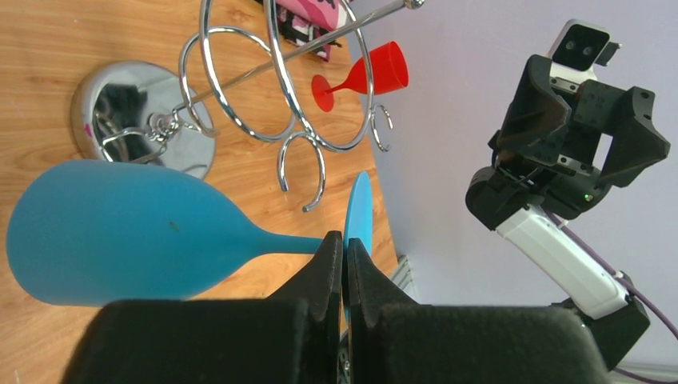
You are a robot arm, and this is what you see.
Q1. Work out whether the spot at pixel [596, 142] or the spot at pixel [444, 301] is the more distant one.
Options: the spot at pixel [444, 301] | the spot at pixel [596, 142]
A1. the spot at pixel [444, 301]

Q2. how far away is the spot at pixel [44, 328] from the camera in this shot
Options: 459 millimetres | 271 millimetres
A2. 271 millimetres

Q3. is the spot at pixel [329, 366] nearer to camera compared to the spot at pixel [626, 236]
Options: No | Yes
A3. Yes

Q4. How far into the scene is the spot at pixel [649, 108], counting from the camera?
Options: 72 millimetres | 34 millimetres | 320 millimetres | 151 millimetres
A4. 320 millimetres

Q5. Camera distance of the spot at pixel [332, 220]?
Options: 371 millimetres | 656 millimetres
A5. 656 millimetres

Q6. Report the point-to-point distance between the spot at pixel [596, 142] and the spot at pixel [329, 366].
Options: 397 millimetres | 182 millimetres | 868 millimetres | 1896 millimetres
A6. 397 millimetres

